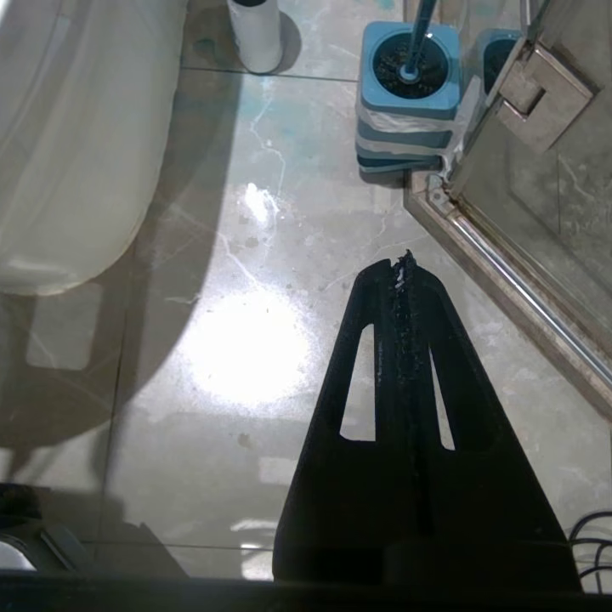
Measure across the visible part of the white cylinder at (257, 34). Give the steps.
Real span ≈ 5.7 cm
Edge pixels: (234, 37), (280, 32)
Span in pixels = √((280 - 234)² + (37 - 32)²) = 46 px
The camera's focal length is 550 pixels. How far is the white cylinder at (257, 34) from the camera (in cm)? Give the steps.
Distance = focal length · real span / span in pixels = 550 · 5.7 / 46 = 68.2 cm
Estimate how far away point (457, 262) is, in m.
0.68
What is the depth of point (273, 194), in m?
0.69
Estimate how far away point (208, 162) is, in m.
0.70
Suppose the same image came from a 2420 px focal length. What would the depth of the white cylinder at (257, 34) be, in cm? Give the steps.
Distance = focal length · real span / span in pixels = 2420 · 5.7 / 46 = 299.9 cm
